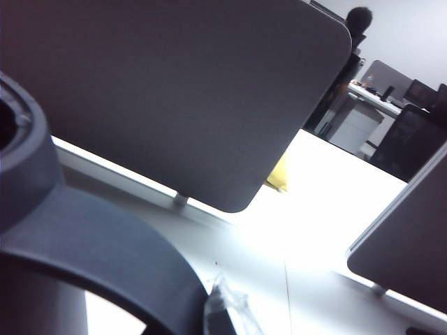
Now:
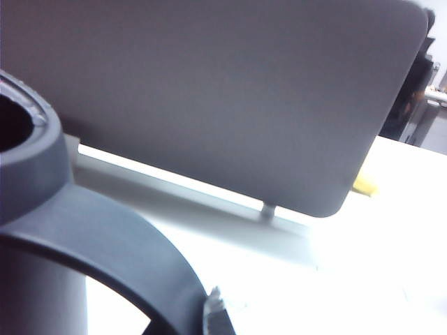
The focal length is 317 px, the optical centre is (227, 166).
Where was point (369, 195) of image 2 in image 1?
[279, 190]
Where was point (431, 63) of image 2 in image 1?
[359, 58]
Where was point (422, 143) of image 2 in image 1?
[336, 131]
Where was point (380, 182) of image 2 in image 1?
[291, 175]
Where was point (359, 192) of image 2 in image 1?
[270, 186]
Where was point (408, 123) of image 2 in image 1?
[329, 110]
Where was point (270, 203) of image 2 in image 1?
[185, 195]
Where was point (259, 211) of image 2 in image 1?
[171, 198]
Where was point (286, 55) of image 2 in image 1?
[219, 54]
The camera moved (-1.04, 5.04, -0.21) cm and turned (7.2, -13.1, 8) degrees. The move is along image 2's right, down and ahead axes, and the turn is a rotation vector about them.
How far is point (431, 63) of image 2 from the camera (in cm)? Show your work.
In image 1: (359, 58)
Lens distortion: small
Without the rotation = (359, 58) rotated by (-7.2, 13.1, -8) degrees = (431, 66)
Shift in y = 66 - 63 = 3 px, too small to triangulate
Estimated depth ≈ 263.8 cm
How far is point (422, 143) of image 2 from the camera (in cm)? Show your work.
In image 1: (336, 131)
Lens distortion: small
Without the rotation = (336, 131) rotated by (-7.2, 13.1, -8) degrees = (420, 148)
Shift in y = 148 - 143 = 5 px, too small to triangulate
Estimated depth ≈ 377.3 cm
